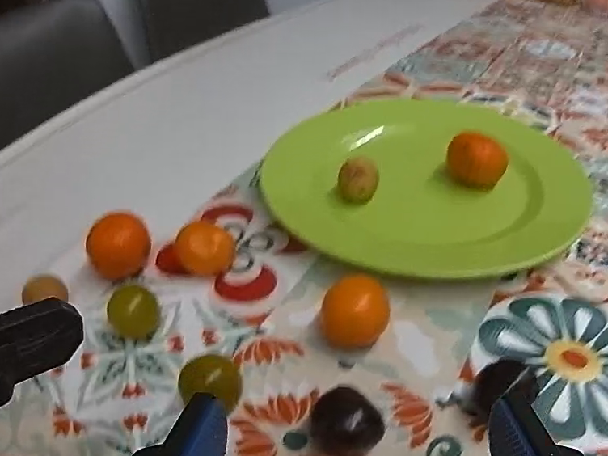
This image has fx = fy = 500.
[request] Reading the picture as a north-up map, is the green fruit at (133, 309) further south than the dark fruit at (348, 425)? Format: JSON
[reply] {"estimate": "no"}
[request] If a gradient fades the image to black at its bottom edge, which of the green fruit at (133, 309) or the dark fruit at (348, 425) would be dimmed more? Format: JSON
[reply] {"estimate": "the dark fruit"}
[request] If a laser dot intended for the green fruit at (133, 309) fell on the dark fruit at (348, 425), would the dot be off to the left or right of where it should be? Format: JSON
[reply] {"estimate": "right"}
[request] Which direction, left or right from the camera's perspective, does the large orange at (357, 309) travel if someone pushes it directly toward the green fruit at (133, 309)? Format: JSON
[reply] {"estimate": "left"}
